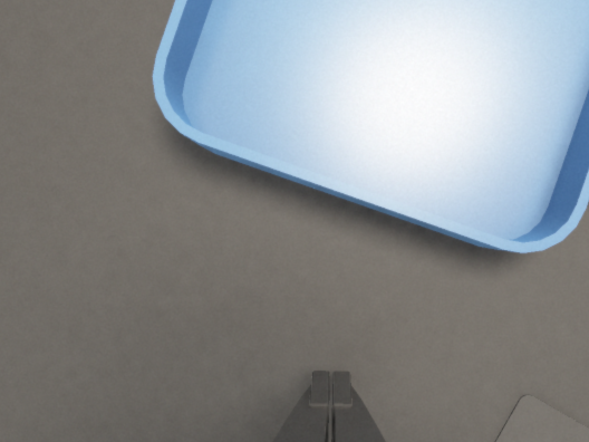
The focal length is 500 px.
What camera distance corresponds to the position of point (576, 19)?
15.0 centimetres

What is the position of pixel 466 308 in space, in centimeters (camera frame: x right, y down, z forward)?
(5.5, 2.8, 15.4)

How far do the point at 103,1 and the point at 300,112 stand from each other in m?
0.070

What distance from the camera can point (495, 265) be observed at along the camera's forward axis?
0.504 ft

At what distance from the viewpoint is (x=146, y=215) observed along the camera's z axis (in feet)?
0.528

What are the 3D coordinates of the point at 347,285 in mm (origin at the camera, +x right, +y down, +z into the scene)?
(17, 20, 156)

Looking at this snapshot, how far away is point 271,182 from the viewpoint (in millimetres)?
158

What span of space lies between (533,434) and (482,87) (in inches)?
4.38

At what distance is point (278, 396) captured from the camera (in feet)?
0.517

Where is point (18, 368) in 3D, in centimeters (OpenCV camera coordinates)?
(-8.5, 4.6, 16.3)

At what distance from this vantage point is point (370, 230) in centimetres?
15.6

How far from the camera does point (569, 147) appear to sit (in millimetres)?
149

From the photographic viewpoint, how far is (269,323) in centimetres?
15.8

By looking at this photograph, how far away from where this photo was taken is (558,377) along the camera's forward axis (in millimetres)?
152
